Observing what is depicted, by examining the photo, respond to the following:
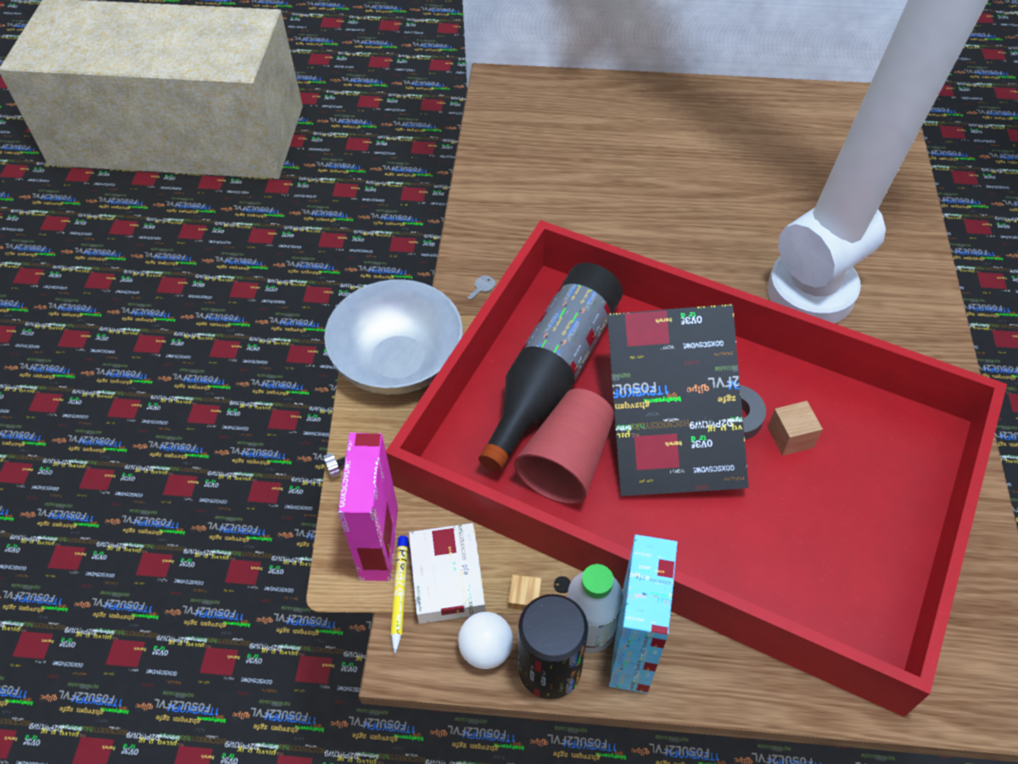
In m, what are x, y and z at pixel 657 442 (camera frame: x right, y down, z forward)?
(0.171, 0.070, 1.104)

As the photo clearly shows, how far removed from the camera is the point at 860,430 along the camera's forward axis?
1164mm

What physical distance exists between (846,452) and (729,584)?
23.3 centimetres

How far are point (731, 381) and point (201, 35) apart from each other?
5.861 ft

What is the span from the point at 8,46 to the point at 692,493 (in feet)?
8.59

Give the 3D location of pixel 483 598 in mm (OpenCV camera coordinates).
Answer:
(-26, 230, 1017)

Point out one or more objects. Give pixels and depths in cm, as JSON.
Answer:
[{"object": "bowl", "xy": [393, 335], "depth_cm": 125.2}, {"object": "can", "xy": [551, 645], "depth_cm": 89.3}]

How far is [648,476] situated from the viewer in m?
1.10

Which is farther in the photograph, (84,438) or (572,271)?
(84,438)

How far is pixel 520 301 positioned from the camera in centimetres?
128.5

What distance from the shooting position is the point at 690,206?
54.84 inches

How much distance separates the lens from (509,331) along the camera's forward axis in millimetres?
1256

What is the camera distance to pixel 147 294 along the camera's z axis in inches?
88.41

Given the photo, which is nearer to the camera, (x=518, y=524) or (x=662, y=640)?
(x=662, y=640)

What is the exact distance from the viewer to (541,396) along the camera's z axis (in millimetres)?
1123

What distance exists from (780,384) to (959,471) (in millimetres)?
227

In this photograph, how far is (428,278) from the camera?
7.440 feet

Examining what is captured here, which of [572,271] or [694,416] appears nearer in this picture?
[694,416]
